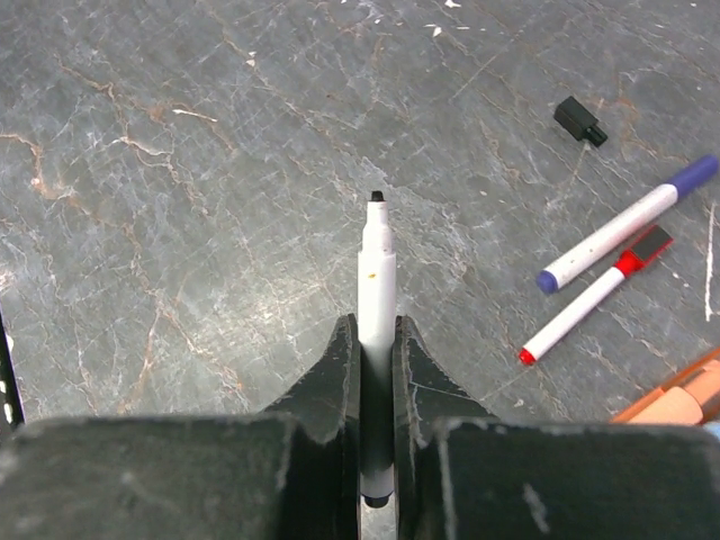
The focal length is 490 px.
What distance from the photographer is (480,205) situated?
0.284m

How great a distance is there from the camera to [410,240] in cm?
28.4

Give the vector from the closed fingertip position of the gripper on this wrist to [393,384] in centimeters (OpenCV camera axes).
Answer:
(0.0, 0.5, -5.6)

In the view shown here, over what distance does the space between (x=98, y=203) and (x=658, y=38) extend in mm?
376

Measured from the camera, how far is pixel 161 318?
295 millimetres

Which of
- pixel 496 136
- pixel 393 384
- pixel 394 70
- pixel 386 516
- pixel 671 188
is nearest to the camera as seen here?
pixel 386 516

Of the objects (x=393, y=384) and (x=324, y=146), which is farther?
(x=324, y=146)

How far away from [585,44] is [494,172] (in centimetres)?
10.9

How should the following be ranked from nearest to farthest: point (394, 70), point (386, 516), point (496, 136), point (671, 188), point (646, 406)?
point (386, 516) < point (646, 406) < point (671, 188) < point (496, 136) < point (394, 70)

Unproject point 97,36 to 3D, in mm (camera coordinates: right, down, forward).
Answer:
(-193, -172, 367)

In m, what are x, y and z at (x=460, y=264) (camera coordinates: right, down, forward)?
(0.058, -0.003, 0.275)

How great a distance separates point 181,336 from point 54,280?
0.096 metres

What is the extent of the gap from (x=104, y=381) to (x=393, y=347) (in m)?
0.236

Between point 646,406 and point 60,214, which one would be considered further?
point 60,214

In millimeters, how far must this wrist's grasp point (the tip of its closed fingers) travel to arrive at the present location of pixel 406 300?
127

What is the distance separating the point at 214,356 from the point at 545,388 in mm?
184

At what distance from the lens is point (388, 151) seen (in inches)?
11.93

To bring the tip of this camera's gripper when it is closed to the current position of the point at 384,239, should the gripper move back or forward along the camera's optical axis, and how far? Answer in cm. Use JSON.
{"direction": "back", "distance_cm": 3.4}

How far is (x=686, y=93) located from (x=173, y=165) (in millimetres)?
325

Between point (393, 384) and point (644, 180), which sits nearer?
point (393, 384)

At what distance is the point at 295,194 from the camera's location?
1.000 feet

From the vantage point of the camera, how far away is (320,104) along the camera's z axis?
321mm

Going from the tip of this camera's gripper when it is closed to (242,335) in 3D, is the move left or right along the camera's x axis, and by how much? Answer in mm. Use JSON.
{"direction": "left", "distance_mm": 74}

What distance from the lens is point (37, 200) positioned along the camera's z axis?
1.092 ft

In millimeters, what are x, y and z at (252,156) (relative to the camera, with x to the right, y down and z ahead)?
(-68, -73, 317)

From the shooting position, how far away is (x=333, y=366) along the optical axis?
0.104 metres

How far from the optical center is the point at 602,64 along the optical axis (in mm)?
298
